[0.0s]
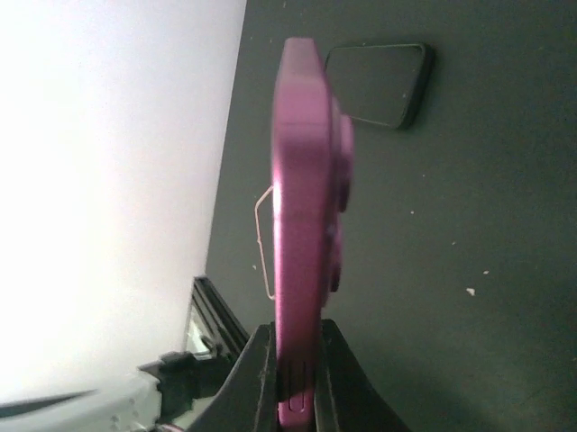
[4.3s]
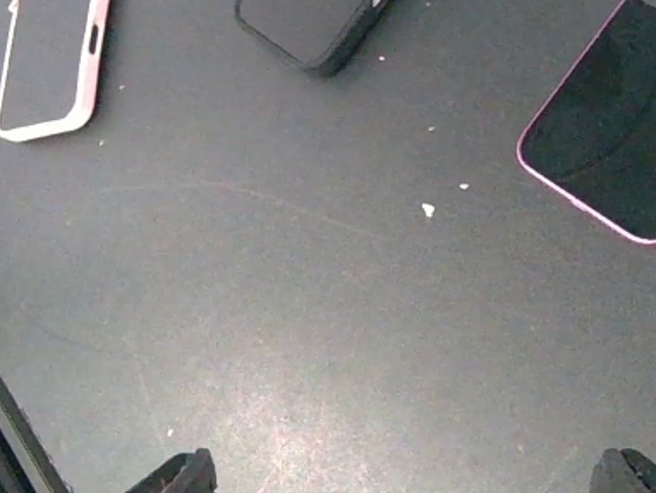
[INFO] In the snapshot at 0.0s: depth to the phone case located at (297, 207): 0.06 meters
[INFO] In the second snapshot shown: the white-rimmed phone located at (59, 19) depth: 0.43 meters
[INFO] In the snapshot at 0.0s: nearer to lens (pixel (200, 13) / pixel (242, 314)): pixel (242, 314)
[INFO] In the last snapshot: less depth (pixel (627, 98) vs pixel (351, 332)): pixel (627, 98)
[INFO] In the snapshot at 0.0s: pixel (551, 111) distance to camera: 0.21 meters
